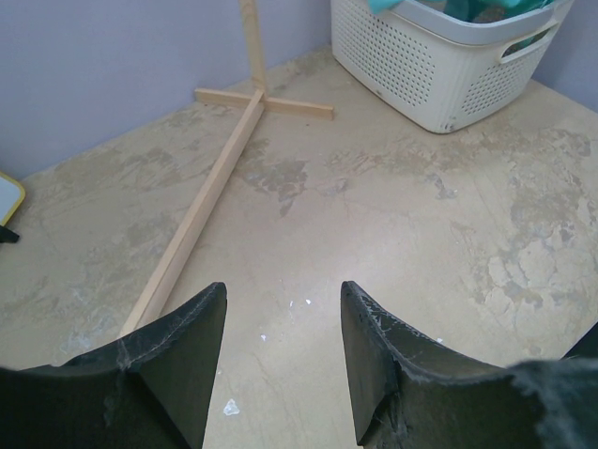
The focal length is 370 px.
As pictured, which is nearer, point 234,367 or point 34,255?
point 234,367

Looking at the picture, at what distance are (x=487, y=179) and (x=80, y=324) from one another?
0.618 m

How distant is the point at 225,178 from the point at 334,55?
1.251 ft

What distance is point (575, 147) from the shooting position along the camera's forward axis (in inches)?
23.44

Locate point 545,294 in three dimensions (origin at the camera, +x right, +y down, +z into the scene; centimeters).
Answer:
(31.4, 8.9, 45.5)

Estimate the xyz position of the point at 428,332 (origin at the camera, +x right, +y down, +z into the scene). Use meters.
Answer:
(0.157, 0.131, 0.437)

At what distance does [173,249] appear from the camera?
47.5cm

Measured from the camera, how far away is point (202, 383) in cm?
10.7

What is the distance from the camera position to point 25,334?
463 millimetres

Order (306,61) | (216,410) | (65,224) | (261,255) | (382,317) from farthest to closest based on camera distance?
(306,61), (65,224), (261,255), (216,410), (382,317)

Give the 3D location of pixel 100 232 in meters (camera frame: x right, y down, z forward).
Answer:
(-0.298, 0.012, 0.549)

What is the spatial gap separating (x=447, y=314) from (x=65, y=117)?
664mm

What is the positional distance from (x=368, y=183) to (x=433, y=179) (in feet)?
0.336

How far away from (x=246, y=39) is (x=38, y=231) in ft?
1.446

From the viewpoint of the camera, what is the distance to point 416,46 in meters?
0.538

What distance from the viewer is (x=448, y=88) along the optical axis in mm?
545

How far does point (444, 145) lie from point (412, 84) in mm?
115

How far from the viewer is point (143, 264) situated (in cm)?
51.3

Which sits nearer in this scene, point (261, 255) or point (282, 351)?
point (282, 351)

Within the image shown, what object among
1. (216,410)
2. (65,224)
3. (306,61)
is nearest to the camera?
(216,410)

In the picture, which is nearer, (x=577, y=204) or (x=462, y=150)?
(x=577, y=204)

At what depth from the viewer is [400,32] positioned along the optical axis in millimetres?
550

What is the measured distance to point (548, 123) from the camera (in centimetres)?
63.1
